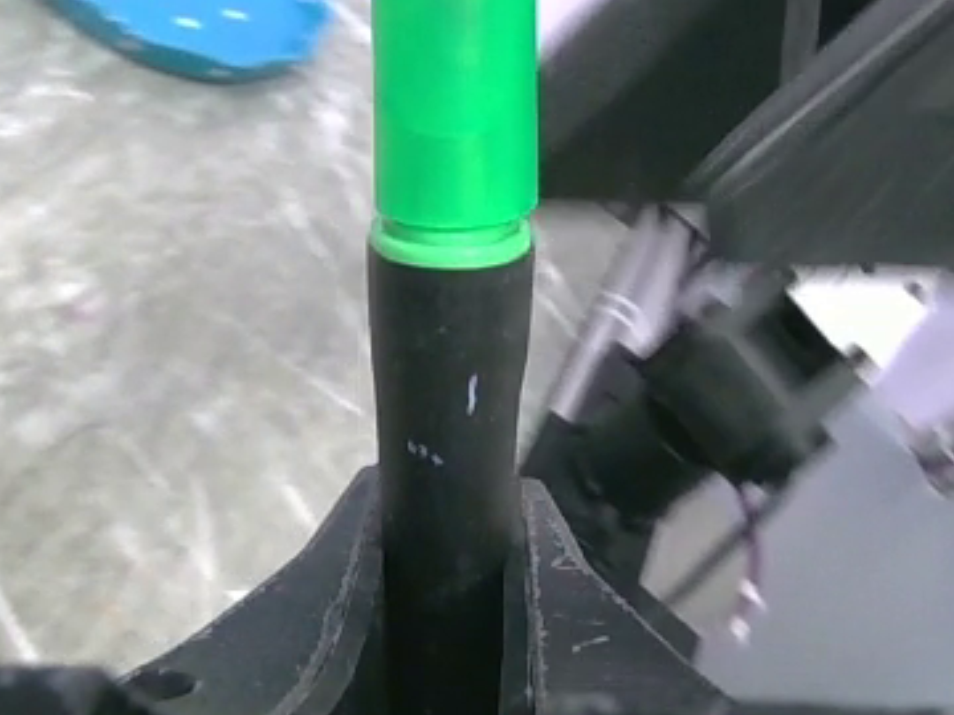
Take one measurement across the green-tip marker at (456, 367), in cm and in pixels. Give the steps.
Physical span ≈ 1.5 cm
Opposite edges: (374, 367), (522, 368)
Span in pixels = √((522 − 374)² + (368 − 367)²) = 148 px
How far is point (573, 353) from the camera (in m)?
0.616
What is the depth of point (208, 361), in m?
0.454
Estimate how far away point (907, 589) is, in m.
0.675
